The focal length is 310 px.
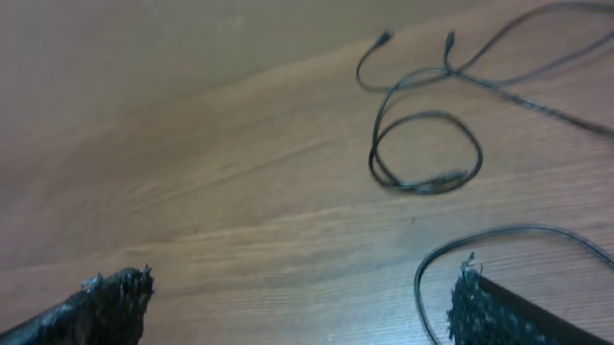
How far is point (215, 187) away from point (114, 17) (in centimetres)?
39.2

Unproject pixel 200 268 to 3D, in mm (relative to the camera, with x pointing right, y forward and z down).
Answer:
(-130, 386, 122)

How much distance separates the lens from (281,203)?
41.0cm

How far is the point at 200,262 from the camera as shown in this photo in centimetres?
39.2

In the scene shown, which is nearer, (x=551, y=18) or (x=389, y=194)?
(x=389, y=194)

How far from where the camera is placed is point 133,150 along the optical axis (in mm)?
623

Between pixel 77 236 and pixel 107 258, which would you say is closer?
pixel 107 258

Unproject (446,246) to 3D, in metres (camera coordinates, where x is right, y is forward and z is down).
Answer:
(0.140, 0.305, 0.075)

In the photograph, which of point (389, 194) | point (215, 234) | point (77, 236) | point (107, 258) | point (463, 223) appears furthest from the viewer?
point (77, 236)

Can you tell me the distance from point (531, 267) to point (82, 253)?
0.58 m

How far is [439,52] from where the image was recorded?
1.647ft

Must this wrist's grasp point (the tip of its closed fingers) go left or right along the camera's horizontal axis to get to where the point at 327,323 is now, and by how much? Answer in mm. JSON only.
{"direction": "right", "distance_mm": 23}

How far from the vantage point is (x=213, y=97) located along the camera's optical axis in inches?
25.78

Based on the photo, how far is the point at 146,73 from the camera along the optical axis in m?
0.66

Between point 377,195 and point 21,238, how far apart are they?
636 mm

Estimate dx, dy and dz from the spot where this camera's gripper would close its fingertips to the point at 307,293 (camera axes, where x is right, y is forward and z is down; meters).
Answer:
(0.004, 0.228, 0.093)

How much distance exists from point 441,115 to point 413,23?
26.4cm

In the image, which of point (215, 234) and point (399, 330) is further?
point (215, 234)

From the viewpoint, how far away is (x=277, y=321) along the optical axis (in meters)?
0.31

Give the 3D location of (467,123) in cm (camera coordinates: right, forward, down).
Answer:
(20.7, 39.3, -6.1)

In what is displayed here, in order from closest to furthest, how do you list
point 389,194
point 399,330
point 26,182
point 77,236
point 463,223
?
point 399,330 < point 463,223 < point 389,194 < point 77,236 < point 26,182

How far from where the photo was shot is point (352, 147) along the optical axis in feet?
1.42

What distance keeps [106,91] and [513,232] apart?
79.3 centimetres

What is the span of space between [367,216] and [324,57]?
1.233 ft

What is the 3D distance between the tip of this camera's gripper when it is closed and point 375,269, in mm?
241

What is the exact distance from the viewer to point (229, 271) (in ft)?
1.21

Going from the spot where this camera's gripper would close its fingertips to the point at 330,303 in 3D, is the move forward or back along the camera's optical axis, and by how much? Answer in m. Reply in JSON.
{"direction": "forward", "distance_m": 0.213}
